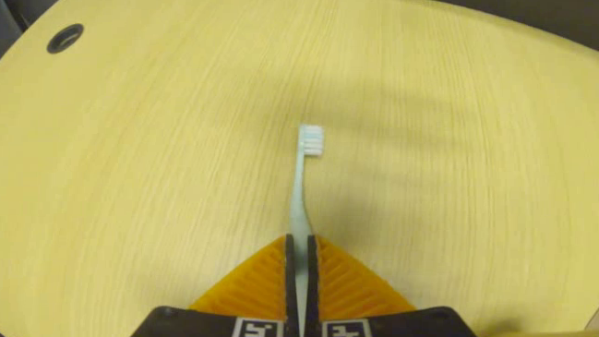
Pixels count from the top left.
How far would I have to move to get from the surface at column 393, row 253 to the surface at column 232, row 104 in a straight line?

About 157 millimetres.

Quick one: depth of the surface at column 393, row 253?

About 164 millimetres.

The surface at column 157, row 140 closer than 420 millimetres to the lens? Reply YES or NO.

YES.

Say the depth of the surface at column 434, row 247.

About 164 millimetres.

